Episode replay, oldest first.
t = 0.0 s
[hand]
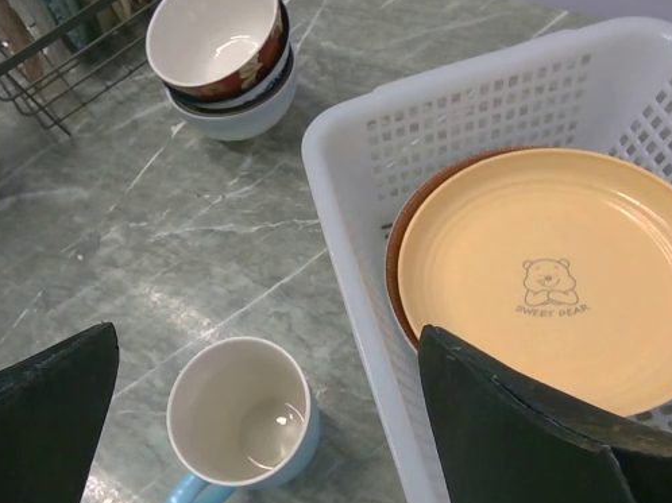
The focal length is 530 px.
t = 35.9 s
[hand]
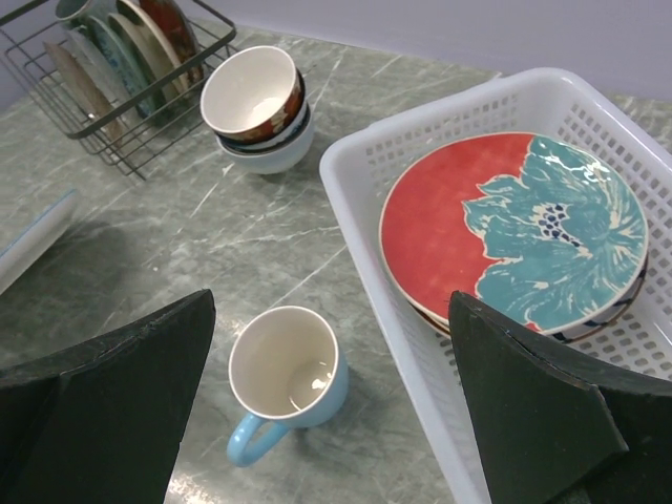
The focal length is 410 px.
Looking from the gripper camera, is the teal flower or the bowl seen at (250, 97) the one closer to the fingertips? The teal flower.
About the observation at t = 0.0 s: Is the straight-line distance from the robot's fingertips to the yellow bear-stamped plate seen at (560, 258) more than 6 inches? Yes.
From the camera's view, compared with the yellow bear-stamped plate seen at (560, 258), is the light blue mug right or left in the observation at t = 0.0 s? Left.
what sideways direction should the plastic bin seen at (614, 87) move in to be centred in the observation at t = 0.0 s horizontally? Left.
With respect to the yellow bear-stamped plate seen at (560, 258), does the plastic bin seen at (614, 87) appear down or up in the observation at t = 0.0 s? Up.
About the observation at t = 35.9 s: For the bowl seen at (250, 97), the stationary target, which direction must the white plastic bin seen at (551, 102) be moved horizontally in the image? Left.
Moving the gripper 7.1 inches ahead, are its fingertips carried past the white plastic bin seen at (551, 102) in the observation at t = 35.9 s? No.
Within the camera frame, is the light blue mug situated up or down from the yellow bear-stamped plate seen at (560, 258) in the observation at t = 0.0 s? Down.
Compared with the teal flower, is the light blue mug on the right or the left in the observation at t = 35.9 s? Left.
